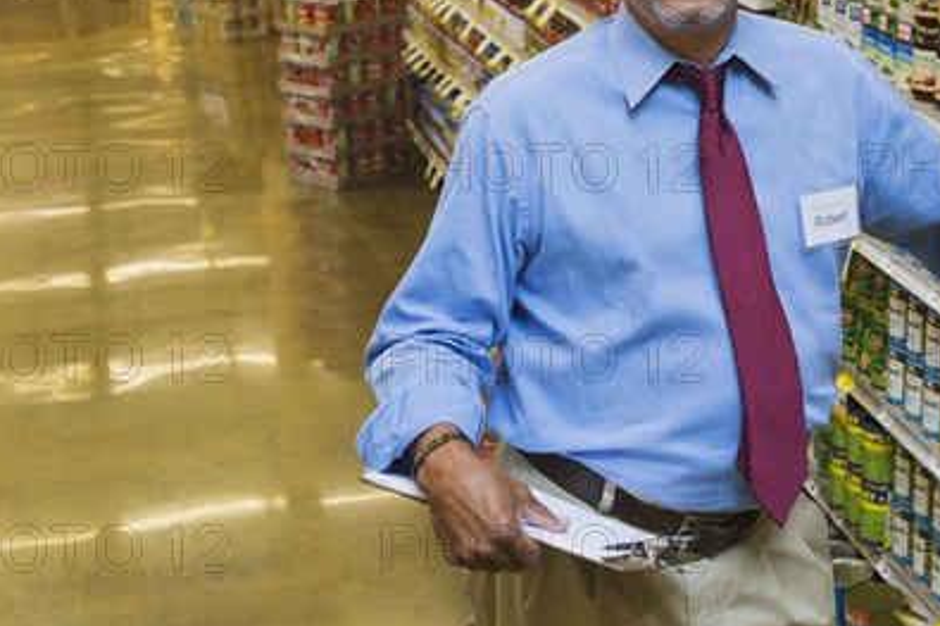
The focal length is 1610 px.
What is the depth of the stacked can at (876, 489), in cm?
385.0
